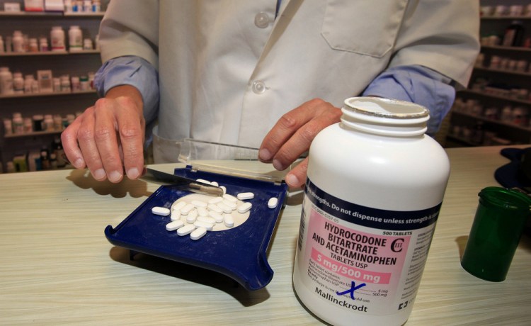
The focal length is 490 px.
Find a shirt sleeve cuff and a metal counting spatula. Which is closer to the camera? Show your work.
Shirt sleeve cuff: at (416, 91), depth: about 65.0 cm
Metal counting spatula: at (180, 182), depth: about 53.2 cm
Compare the depths: 53.2 < 65.0
Closer: metal counting spatula
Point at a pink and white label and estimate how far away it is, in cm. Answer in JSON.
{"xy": [362, 262], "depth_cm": 35.0}
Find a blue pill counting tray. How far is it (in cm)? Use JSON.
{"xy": [212, 245], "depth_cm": 42.7}
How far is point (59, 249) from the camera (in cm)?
45.5
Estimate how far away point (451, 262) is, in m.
0.477
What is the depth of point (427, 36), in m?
0.685
